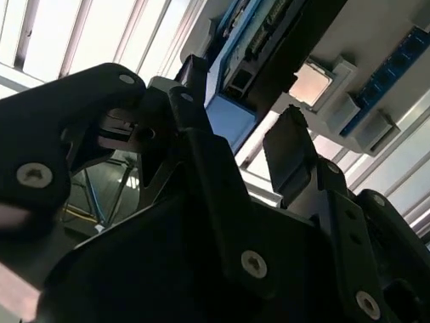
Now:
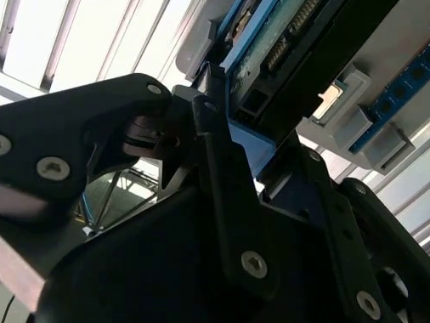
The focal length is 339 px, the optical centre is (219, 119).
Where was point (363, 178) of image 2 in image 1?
[355, 162]
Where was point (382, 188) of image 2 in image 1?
[373, 170]
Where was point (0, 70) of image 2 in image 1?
[20, 70]
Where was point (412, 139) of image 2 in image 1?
[398, 123]
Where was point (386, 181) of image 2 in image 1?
[376, 164]
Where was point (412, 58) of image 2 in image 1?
[394, 48]
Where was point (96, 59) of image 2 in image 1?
[106, 58]
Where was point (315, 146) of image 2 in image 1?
[310, 133]
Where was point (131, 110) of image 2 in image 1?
moved
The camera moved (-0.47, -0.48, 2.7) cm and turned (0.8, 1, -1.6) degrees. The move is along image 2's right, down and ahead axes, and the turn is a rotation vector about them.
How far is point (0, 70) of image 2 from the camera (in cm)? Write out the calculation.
Same point in image 1: (20, 70)
Lens distortion: small
With the camera's turn undone = (20, 70) rotated by (-0.8, -1, 1.6) degrees = (14, 69)
Parallax in x = 14 − 0 = 14 px
Pixels from centre = 14 − 219 = -205 px
Depth = (focal length × move right − pixels from centre × move ahead) ÷ parallax = (339 × (-0.47) − (-205) × 2.7) ÷ 14 = (-159.33 − (-553.5)) ÷ 14 = 394.17 ÷ 14 = 28.2 cm
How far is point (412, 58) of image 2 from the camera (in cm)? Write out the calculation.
Same point in image 1: (394, 48)
Lens distortion: small
With the camera's turn undone = (394, 48) rotated by (-0.8, -1, 1.6) degrees = (388, 58)
Parallax in x = 388 − 412 = -24 px
Pixels from centre = 388 − 219 = 169 px
Depth = (focal length × move right − pixels from centre × move ahead) ÷ parallax = (339 × (-0.47) − 169 × 2.7) ÷ (-24) = (-159.33 − 456.3) ÷ (-24) = -615.63 ÷ (-24) = 25.7 cm
